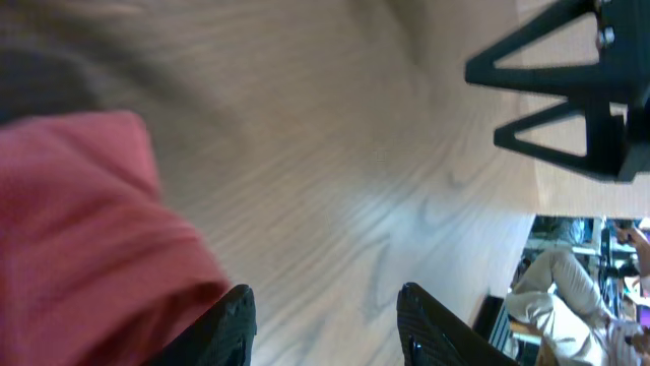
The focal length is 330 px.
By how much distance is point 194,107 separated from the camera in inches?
5.71

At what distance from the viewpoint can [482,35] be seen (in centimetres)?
43.8

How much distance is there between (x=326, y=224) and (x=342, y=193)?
0.024 m

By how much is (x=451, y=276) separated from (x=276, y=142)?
26.8 centimetres

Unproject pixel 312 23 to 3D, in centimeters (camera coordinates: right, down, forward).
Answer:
(-0.9, -9.7, 20.0)

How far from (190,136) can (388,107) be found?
16.5cm

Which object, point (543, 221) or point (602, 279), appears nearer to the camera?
point (602, 279)

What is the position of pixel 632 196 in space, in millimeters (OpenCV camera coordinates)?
(558, 24, 597)

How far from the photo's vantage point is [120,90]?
0.124 meters

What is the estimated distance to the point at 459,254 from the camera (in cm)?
37.2

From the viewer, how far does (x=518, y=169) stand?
1.890ft

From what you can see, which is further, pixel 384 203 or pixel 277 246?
pixel 384 203

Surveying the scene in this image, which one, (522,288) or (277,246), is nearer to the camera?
(277,246)

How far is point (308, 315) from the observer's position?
19.6 cm

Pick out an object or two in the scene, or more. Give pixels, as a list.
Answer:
- shirt [87, 244]

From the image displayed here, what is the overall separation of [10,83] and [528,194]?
2.388 feet

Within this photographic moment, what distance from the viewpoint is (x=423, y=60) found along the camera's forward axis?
30.7 centimetres

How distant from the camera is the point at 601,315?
1.447 metres
